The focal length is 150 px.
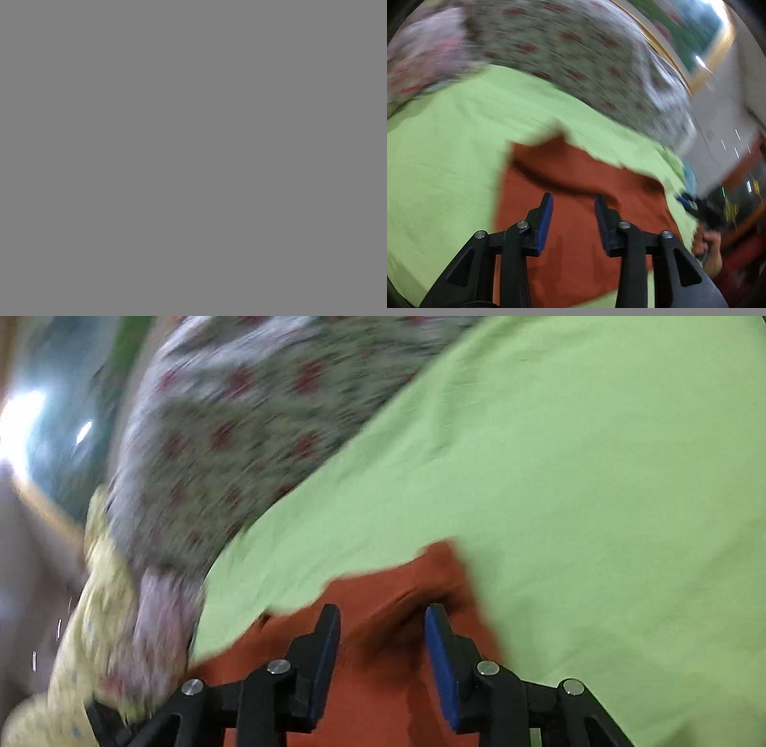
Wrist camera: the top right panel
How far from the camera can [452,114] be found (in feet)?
0.618

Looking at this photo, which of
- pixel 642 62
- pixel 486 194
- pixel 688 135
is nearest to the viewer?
pixel 486 194

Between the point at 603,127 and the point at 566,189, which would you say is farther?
the point at 603,127

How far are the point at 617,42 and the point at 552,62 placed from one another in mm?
206

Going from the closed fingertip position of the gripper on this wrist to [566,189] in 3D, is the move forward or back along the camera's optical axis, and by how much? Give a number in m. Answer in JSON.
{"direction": "forward", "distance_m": 0.102}

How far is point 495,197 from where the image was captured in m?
0.171

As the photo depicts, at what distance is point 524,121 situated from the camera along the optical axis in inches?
11.51

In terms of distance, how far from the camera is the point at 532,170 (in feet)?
0.710

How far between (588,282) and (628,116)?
1.817 ft

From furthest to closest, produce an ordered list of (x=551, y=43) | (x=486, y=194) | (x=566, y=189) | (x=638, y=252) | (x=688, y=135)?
(x=688, y=135), (x=551, y=43), (x=566, y=189), (x=486, y=194), (x=638, y=252)

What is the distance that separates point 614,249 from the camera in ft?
0.210

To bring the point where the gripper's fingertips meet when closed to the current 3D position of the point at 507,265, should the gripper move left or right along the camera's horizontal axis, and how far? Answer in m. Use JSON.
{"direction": "left", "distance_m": 0.029}

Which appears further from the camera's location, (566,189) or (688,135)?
(688,135)

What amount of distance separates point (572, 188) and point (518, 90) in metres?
0.276

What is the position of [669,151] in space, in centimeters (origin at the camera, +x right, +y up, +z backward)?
(58.3, 4.5, -75.9)

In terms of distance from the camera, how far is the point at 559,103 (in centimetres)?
39.2

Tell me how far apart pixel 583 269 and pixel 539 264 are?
0.209 ft

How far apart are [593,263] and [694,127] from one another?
3.681 feet

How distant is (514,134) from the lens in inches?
10.20

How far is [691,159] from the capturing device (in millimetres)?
1319

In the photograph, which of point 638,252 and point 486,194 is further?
point 486,194

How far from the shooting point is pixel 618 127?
540 mm

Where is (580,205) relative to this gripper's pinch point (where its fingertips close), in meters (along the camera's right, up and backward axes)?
(0.010, -0.042, -0.101)

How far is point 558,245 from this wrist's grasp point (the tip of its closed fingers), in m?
0.092

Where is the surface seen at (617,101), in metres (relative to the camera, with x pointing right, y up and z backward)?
(0.155, 0.206, -0.484)

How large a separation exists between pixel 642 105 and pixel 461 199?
0.609 metres

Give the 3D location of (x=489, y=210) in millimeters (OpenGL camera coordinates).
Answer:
(-108, -67, -155)
